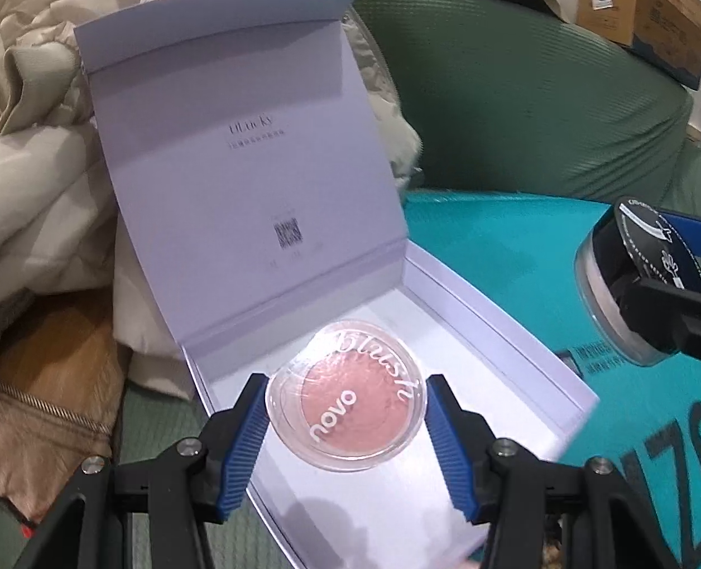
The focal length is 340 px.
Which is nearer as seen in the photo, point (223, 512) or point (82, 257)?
point (223, 512)

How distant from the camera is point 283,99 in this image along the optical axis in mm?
238

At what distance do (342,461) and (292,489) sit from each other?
0.142m

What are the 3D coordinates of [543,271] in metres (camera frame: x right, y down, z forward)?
(0.236, -0.016, 0.374)

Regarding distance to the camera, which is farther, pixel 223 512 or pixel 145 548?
pixel 145 548

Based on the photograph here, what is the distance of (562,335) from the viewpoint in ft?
1.003

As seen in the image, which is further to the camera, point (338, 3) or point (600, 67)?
point (600, 67)

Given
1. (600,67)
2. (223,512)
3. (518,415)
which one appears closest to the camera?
(223,512)

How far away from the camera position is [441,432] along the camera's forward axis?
9.5 centimetres

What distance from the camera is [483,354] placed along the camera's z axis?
0.285 metres

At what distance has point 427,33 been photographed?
14.33 inches

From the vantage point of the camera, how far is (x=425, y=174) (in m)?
0.509

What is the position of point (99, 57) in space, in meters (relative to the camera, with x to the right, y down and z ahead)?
(-0.174, -0.159, 0.149)

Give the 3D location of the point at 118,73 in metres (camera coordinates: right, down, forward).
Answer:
(-0.169, -0.155, 0.171)

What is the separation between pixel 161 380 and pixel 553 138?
644mm

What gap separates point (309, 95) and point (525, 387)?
11.80 inches

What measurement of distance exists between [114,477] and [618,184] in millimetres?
832

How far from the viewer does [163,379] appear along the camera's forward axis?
25.2 cm

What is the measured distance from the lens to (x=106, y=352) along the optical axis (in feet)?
0.771

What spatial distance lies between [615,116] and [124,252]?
752 millimetres

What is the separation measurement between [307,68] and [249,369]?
0.851 feet

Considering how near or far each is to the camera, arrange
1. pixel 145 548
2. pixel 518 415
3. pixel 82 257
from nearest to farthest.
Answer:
pixel 145 548, pixel 82 257, pixel 518 415

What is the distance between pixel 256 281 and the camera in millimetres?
251
